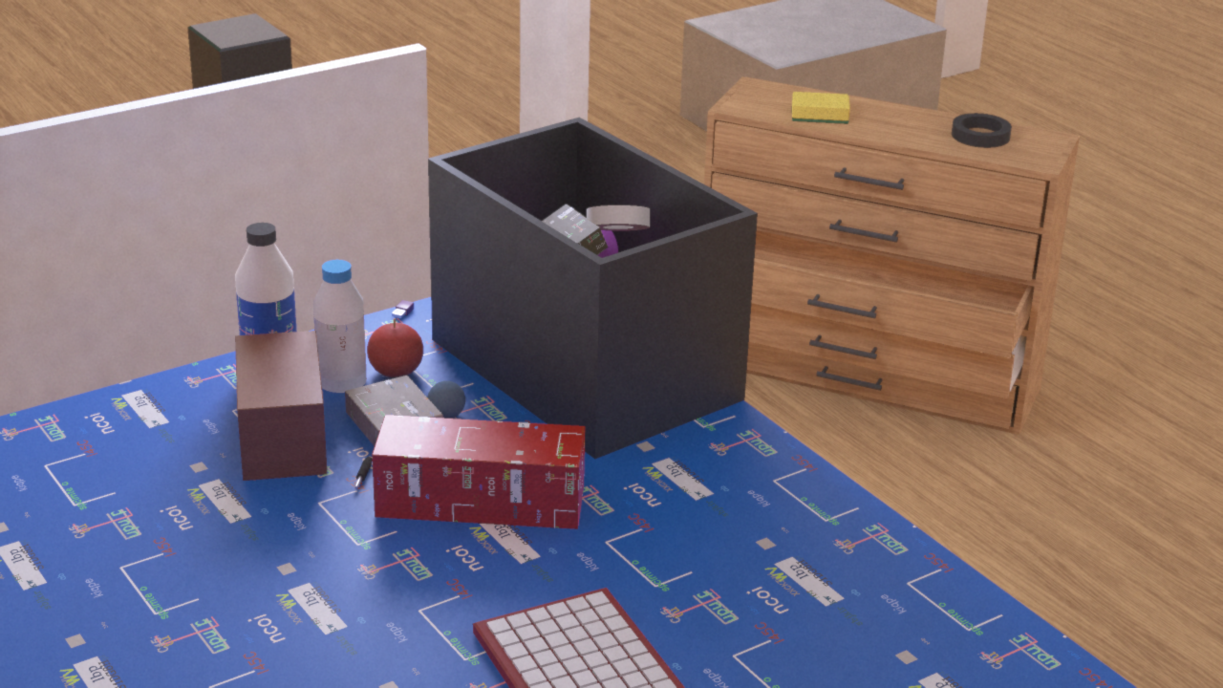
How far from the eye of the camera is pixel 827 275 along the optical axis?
3.62m

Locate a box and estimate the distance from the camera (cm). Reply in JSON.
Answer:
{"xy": [386, 401], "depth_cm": 199.4}

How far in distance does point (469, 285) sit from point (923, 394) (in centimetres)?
188.9

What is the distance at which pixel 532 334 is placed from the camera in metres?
1.99

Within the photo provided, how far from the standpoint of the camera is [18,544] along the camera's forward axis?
71.17 inches

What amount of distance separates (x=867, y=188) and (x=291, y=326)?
1805 millimetres

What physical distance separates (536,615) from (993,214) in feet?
6.75

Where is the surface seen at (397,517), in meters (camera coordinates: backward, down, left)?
(-1.858, 0.166, 0.204)

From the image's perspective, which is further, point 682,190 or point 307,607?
point 682,190

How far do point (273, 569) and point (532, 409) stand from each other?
36.4 cm

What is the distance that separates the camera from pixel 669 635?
171.3cm

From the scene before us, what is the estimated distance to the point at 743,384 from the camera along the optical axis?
80.95 inches

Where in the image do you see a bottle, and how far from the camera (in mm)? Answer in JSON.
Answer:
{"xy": [340, 329], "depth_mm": 2023}

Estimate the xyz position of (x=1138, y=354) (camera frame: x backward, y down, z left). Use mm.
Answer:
(-4047, 21, -1097)

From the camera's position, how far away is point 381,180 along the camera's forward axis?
2552 mm

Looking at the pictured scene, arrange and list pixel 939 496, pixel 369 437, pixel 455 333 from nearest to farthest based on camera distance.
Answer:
1. pixel 369 437
2. pixel 455 333
3. pixel 939 496

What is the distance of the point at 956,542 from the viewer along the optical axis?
11.277 feet

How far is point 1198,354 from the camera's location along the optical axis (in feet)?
13.30
